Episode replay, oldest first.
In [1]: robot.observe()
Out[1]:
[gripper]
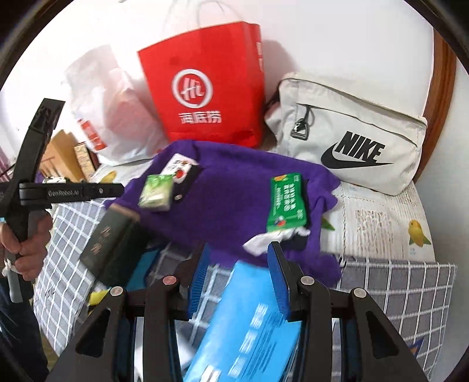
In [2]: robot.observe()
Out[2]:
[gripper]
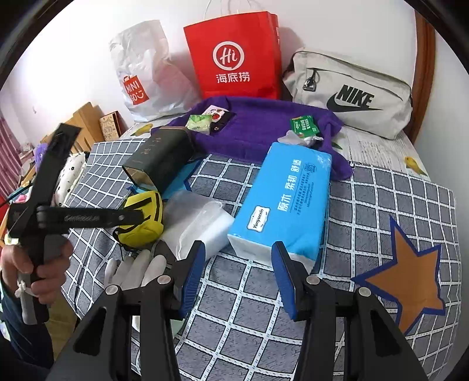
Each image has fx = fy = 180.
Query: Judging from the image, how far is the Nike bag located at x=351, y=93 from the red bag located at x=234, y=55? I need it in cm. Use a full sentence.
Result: Taking depth into account, the Nike bag located at x=351, y=93 and the red bag located at x=234, y=55 are 29.8 cm apart.
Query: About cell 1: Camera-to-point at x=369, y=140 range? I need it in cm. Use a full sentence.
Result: From the lens, the point at x=369, y=140 is about 23.7 cm away.
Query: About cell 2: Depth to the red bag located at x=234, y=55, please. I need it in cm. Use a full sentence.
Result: The picture puts the red bag located at x=234, y=55 at a depth of 34.7 cm.
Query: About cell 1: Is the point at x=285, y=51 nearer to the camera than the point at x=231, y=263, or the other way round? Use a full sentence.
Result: In the depth comparison of the point at x=231, y=263 and the point at x=285, y=51, the closer one is the point at x=231, y=263.
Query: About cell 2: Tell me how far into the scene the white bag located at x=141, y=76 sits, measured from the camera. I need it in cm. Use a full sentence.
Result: Seen from the camera, the white bag located at x=141, y=76 lies at a depth of 35.4 cm.
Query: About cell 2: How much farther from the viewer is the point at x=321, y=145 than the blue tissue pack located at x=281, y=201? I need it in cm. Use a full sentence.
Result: The depth of the point at x=321, y=145 exceeds that of the blue tissue pack located at x=281, y=201 by 10.4 cm.
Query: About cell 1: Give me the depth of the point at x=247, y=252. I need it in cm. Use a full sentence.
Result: The point at x=247, y=252 has a depth from the camera of 24.0 cm.
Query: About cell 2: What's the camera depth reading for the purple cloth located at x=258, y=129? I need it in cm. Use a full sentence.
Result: The purple cloth located at x=258, y=129 lies at roughly 37.3 cm from the camera.
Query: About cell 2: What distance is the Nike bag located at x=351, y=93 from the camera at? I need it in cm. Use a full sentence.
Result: The distance from the camera to the Nike bag located at x=351, y=93 is 30.0 cm.
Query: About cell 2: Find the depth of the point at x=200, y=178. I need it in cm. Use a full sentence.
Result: The point at x=200, y=178 has a depth from the camera of 29.6 cm.
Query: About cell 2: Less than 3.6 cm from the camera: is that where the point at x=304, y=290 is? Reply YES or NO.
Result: NO
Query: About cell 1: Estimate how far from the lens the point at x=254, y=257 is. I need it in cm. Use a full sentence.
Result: Seen from the camera, the point at x=254, y=257 lies at a depth of 22.4 cm.
